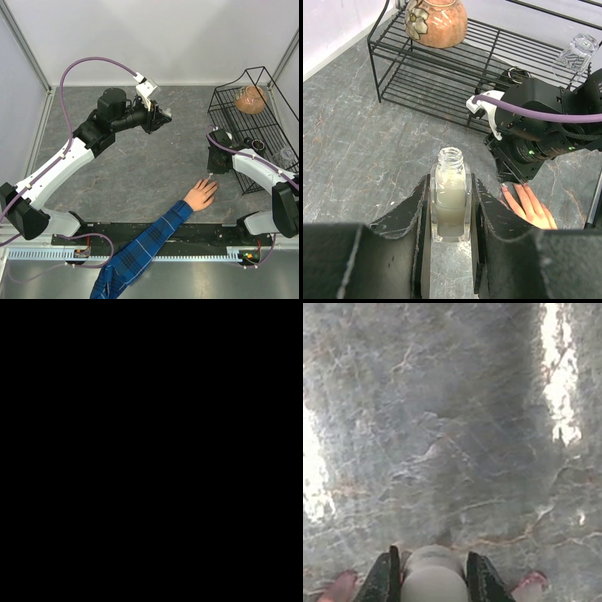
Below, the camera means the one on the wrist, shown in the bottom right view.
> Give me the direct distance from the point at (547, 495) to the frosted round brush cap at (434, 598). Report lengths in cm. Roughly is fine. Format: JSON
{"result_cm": 6}
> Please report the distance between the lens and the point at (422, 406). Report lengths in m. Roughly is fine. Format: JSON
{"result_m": 0.16}
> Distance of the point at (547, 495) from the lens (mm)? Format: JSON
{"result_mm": 172}
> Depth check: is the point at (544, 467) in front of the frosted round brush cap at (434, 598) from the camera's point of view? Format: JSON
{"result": false}
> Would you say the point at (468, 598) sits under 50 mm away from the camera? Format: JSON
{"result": false}
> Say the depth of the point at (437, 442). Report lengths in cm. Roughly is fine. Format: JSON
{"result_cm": 17}
